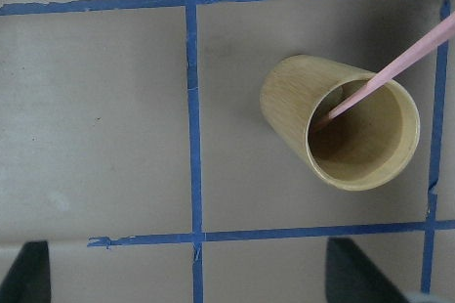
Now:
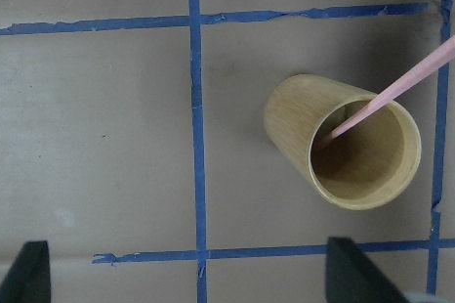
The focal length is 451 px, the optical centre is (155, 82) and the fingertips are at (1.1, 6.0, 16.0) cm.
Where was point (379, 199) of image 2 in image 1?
[377, 180]
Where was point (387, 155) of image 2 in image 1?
[385, 136]
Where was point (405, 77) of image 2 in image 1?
[404, 55]
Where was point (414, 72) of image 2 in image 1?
[414, 50]
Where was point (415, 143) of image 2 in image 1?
[414, 123]
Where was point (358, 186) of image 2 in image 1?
[356, 167]
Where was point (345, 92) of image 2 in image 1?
[343, 71]
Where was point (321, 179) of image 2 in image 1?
[318, 160]
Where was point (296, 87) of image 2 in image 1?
[293, 67]
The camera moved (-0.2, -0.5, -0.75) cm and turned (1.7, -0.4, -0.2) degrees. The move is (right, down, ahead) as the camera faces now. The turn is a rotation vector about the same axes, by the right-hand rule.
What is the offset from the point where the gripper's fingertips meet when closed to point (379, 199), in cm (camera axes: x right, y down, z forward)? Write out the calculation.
In image 1: (377, 180)
Lens distortion: small
With the camera's turn undone = (377, 180) rotated by (-1.7, 0.4, 0.2) degrees = (382, 195)
Shift in y = 195 − 199 = -4 px, too small to triangulate
Depth by eye ≈ 32.2 cm
Right of the camera = (x − centre x) × depth ÷ focal length = (379 − 155) × 32.2 ÷ 451 = 16.0 cm
Down from the camera = (y − centre y) × depth ÷ focal length = (199 − 82) × 32.2 ÷ 451 = 8.4 cm
From the fingertips = (right, down, depth) − fingertips = (16.0, 8.4, 32.2) − (1.1, 6.0, 16.0) = (14.9, 2.4, 16.2) cm
Between the fingers? no
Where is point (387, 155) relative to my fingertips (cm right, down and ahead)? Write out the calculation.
In image 1: (385, 136)
Lens distortion: small
With the camera's turn undone = (385, 136) rotated by (-1.7, 0.4, 0.2) degrees = (390, 151)
Shift in y = 151 − 155 = -4 px, too small to triangulate
Depth by eye ≈ 34.7 cm
Right of the camera = (x − centre x) × depth ÷ focal length = (387 − 155) × 34.7 ÷ 451 = 17.9 cm
Down from the camera = (y − centre y) × depth ÷ focal length = (155 − 82) × 34.7 ÷ 451 = 5.6 cm
From the fingertips = (right, down, depth) − fingertips = (17.9, 5.6, 34.7) − (1.1, 6.0, 16.0) = (16.8, -0.4, 18.7) cm
Between the fingers? no
